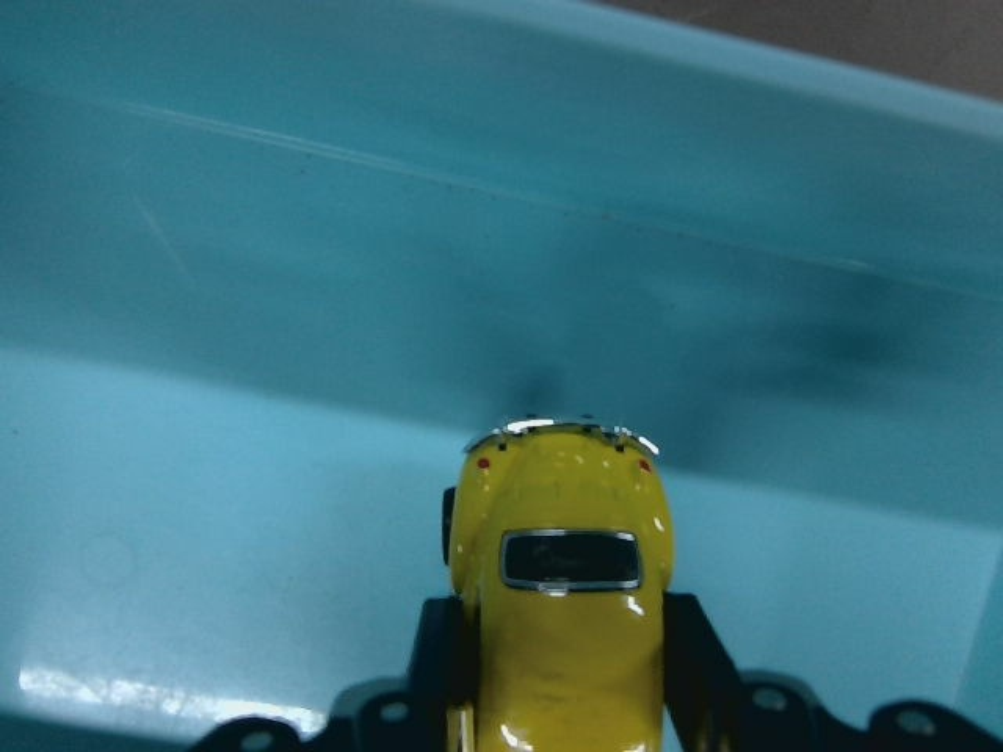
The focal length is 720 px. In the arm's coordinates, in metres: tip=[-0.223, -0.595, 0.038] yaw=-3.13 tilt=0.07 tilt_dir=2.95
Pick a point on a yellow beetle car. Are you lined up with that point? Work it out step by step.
Yellow beetle car: pixel (555, 513)
Spot straight below the gripper: (559, 643)
Gap right in the image ≈ -0.003 m
Gap up in the image ≈ 0.034 m
Image right, in the arm's axes = (cos(yaw), sin(yaw)) = (cos(-3.13), sin(-3.13)) = (-1.000, -0.012)
Image up, in the arm's axes = (-sin(yaw), cos(yaw)) = (0.012, -1.000)
Move = gap right × image right + gap up × image up = -0.003 × (-1.000, -0.012) + 0.034 × (0.012, -1.000) = (0.003, -0.034) m
New position = tip + move = (-0.223, -0.595) + (0.003, -0.034) = (-0.220, -0.629) m
Distance to move = √(0.003² + (-0.034)²) = 0.034 m
Lined up (within 0.02 m)? 0.034 ≥ 0.02, so no
